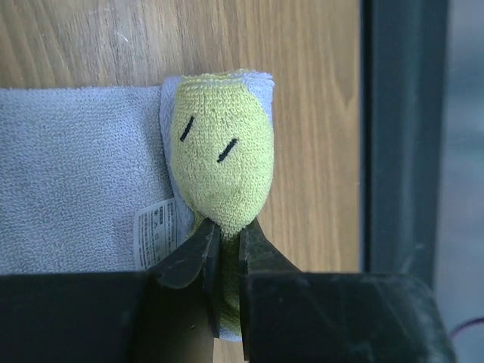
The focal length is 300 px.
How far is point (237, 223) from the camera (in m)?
0.117
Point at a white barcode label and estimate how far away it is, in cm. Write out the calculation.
Pixel: (155, 221)
Opposite edges: (134, 234), (176, 233)
Size in pixels = √((176 − 134)² + (234 − 233)²) = 42 px
True size ≈ 1.8 cm
Depth = focal length × true size / size in pixels = 300 × 1.8 / 42 = 12.9 cm
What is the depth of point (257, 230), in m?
0.116
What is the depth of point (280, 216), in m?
0.190
